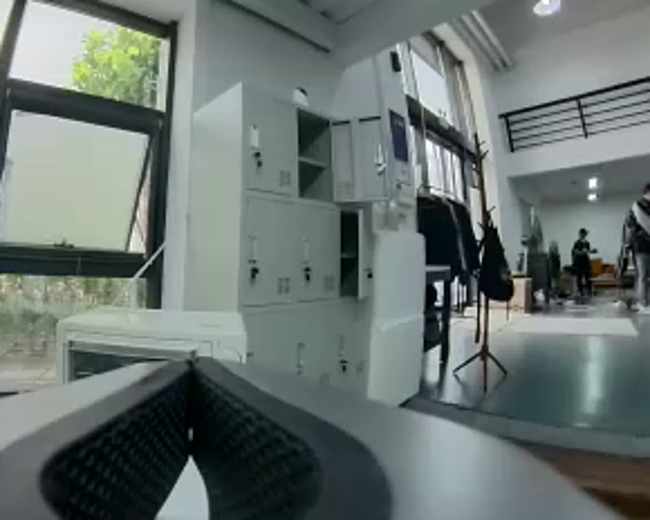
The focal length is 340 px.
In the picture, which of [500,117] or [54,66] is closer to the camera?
[54,66]

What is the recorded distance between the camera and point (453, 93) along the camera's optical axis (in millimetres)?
5110

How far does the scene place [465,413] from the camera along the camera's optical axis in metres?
1.920

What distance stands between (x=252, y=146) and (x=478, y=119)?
5.681 m

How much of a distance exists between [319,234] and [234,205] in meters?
0.446

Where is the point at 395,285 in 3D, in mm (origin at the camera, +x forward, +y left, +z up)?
(1947, -380, -140)

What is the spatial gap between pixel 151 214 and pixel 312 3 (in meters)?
1.809

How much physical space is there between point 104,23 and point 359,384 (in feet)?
8.012

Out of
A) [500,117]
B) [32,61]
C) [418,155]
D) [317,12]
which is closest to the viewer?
[32,61]

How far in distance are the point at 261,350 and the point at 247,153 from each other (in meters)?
0.757

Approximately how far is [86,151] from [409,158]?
265.9 centimetres

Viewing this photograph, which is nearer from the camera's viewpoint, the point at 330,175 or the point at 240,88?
the point at 240,88

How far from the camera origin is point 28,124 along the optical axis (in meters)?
1.117

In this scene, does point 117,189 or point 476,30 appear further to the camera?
point 476,30

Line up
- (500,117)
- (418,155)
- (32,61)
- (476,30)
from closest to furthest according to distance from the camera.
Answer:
1. (32,61)
2. (418,155)
3. (476,30)
4. (500,117)

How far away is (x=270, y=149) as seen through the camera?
131.2 cm

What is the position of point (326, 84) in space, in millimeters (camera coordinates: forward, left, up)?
(2286, -68, 1231)

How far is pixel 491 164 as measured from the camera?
5706 mm

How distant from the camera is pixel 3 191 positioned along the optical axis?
3.618ft

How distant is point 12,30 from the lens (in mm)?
905

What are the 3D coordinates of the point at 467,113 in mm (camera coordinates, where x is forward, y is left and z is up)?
(5502, -2459, 2272)

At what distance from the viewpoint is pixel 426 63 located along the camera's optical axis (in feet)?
14.412

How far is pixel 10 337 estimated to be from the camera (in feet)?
3.798
